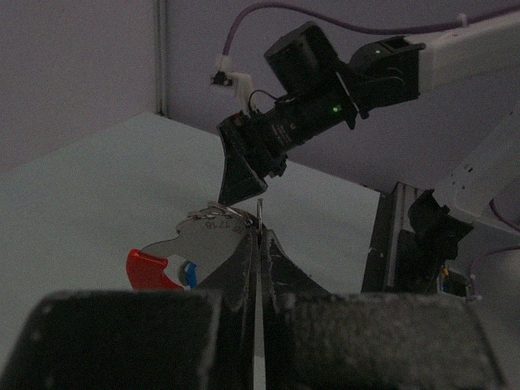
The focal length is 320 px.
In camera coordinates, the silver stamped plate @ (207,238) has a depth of 0.156 metres.
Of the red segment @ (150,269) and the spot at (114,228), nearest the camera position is the red segment @ (150,269).
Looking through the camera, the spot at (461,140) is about 0.725 metres away.
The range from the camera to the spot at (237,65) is 0.844 metres.
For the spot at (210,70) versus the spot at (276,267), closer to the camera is the spot at (276,267).
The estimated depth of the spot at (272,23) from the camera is 0.761 metres.
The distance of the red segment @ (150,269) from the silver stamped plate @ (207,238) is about 0.041 metres.
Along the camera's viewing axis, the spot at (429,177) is 0.793 metres out.
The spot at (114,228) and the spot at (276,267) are 0.520 metres apart.
